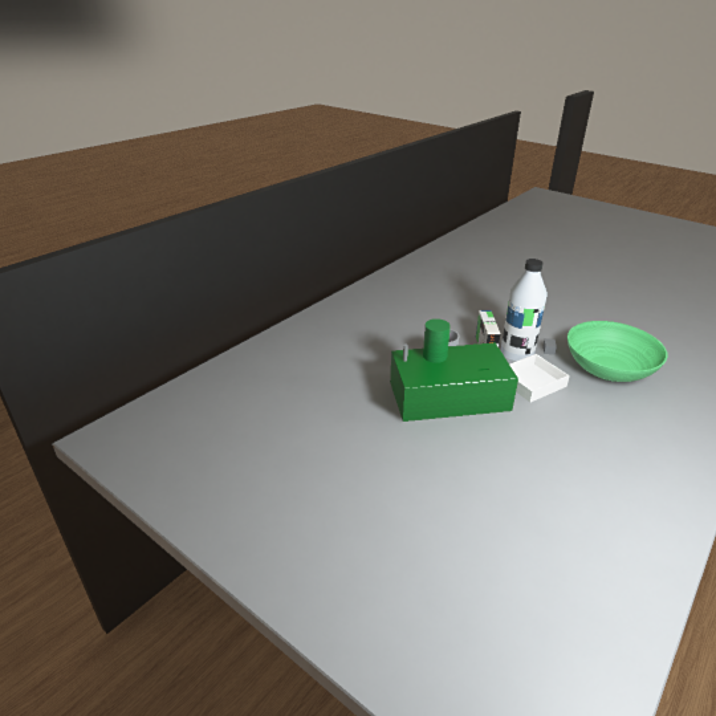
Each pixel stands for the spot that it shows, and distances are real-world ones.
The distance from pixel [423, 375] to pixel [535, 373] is 252 millimetres.
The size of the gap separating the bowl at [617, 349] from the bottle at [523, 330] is 52 millimetres.
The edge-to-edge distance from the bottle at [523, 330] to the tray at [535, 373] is 15 millimetres.
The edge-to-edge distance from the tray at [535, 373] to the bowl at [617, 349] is 36 millimetres.
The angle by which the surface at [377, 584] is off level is 0°.
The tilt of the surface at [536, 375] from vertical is 89°.
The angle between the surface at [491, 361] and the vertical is 90°.
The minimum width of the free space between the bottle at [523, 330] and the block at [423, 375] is 67 millimetres.
